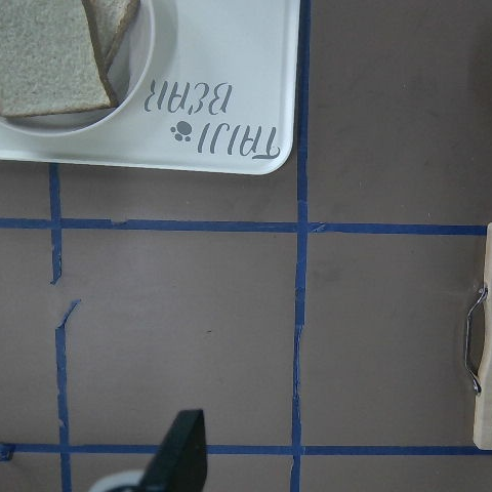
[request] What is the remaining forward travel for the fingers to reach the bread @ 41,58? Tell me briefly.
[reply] Looks like 280 mm.
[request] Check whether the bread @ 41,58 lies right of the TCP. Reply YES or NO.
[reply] NO
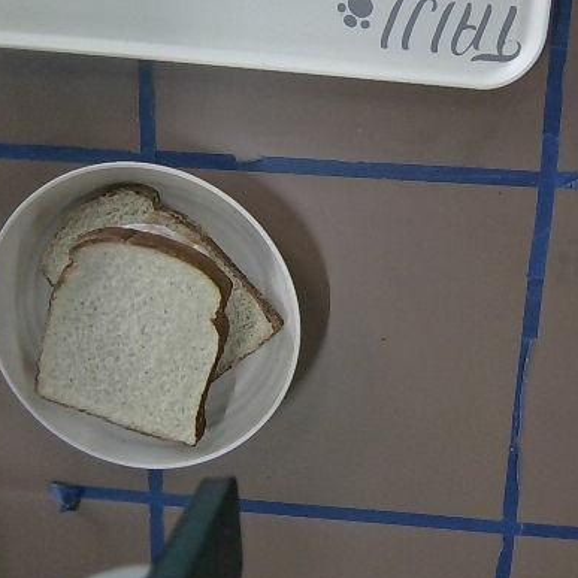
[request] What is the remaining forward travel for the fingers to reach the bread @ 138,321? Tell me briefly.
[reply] Looks like 256 mm.
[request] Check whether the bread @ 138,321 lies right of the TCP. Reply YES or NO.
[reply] NO
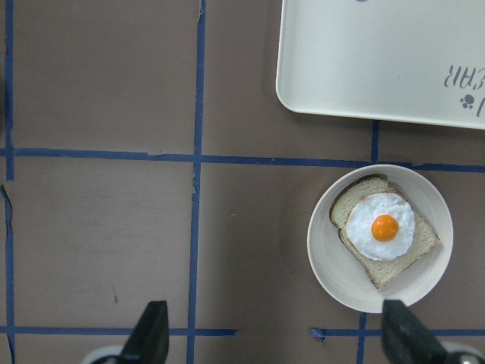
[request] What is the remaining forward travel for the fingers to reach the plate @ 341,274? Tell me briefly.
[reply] Looks like 315 mm.
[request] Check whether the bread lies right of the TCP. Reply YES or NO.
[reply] YES
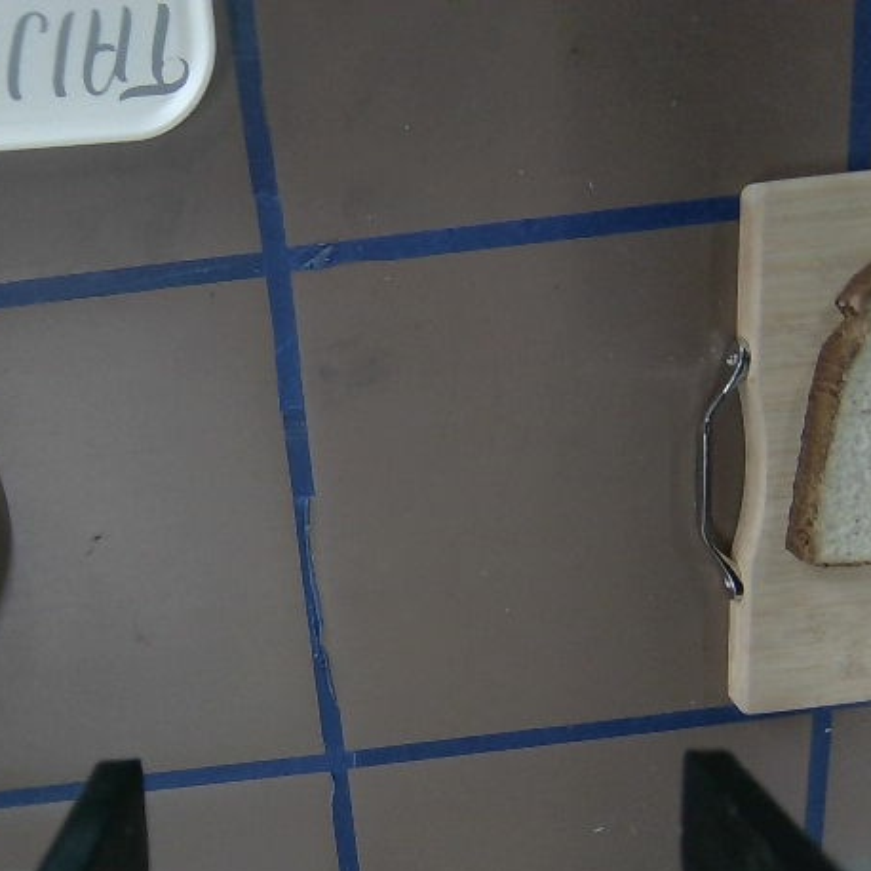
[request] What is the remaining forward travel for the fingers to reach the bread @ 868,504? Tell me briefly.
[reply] Looks like 212 mm.
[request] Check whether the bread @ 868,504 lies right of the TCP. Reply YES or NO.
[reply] YES
